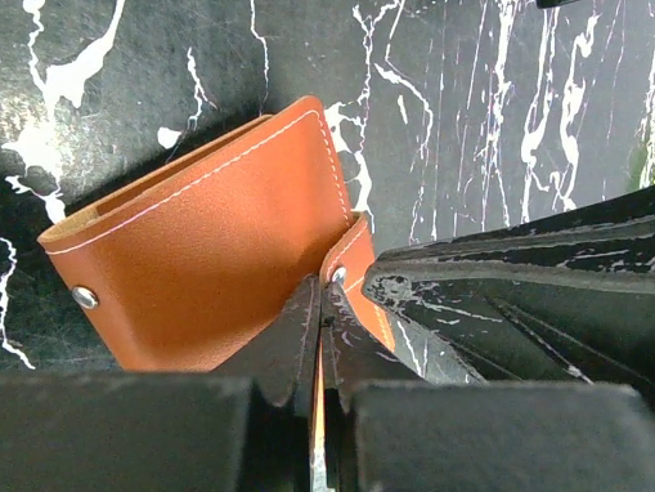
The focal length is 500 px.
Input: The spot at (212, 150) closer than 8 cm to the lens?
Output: no
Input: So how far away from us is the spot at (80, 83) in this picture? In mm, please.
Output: It's about 112 mm away.
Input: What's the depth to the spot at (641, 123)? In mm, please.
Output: Approximately 342 mm.
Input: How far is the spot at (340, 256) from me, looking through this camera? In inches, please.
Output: Around 6 in.
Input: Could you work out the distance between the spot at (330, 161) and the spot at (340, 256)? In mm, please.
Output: Approximately 29 mm.
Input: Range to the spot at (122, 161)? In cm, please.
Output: 12 cm or so.
